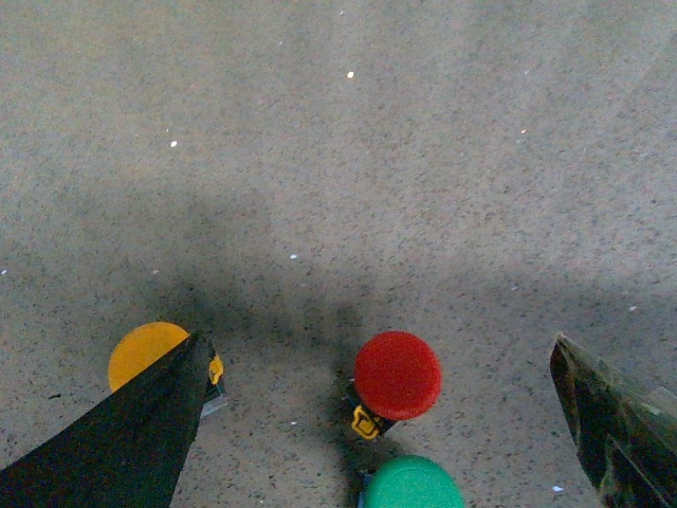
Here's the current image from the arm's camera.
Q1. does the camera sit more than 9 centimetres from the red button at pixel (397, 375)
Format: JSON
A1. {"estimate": true}

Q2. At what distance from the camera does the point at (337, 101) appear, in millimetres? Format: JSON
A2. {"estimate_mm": 371}

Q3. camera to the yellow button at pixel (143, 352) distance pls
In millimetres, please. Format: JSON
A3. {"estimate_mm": 182}

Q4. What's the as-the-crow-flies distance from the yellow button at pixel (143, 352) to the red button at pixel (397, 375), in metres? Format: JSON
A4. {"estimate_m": 0.109}

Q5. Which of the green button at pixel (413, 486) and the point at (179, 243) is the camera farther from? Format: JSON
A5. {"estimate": "point at (179, 243)"}

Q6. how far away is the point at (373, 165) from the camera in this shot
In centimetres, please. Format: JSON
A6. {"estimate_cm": 33.2}

